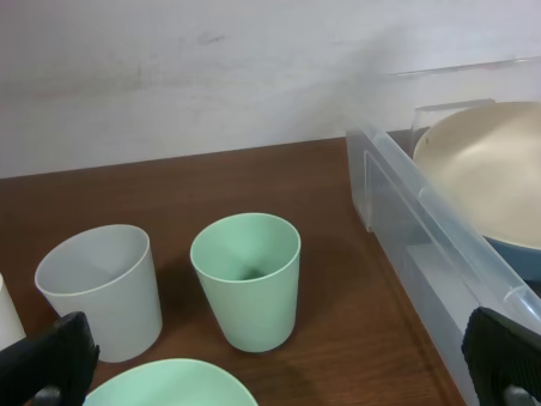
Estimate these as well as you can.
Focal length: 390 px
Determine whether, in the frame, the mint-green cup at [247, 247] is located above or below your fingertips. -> above
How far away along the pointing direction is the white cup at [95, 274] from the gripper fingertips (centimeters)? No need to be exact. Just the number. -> 18
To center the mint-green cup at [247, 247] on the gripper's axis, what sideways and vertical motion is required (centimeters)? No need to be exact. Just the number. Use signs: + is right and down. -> -3, 10
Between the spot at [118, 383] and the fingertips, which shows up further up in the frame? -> the fingertips
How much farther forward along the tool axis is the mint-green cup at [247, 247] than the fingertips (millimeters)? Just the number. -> 193
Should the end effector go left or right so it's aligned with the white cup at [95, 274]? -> left
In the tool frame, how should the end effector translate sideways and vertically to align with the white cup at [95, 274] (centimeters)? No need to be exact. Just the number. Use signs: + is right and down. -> -15, 12
